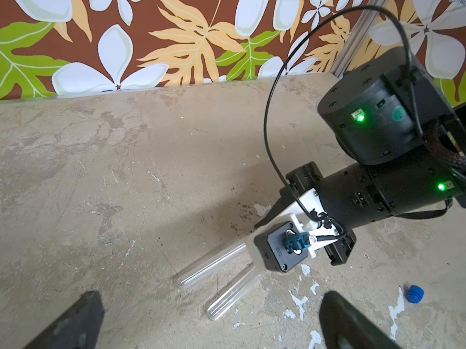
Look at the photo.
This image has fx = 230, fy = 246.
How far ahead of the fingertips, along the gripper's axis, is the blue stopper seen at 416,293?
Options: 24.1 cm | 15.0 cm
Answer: 15.0 cm
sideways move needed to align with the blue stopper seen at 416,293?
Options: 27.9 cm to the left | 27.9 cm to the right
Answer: 27.9 cm to the right
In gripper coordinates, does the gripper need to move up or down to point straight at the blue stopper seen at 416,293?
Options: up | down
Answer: down
